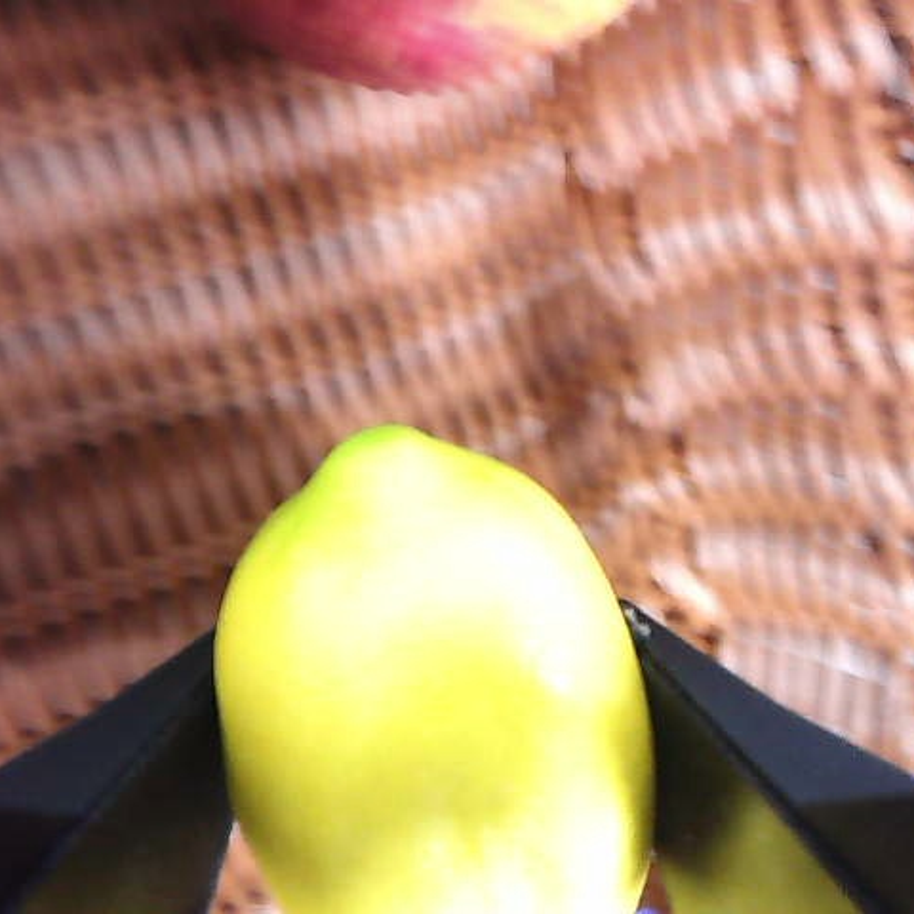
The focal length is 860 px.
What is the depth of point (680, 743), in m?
0.091
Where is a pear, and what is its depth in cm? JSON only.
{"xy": [437, 728], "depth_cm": 8.4}
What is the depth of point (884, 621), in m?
0.143
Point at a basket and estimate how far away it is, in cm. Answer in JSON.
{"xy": [695, 265], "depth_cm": 14.3}
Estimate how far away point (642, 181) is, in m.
0.145
